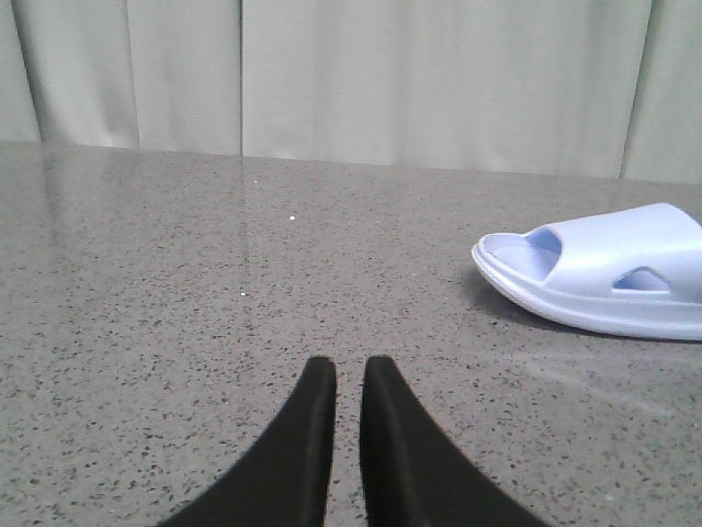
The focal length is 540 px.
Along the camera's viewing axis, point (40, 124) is 632 millimeters out.
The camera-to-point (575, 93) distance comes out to 595 millimeters.
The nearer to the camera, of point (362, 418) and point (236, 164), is point (362, 418).
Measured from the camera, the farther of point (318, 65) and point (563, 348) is point (318, 65).
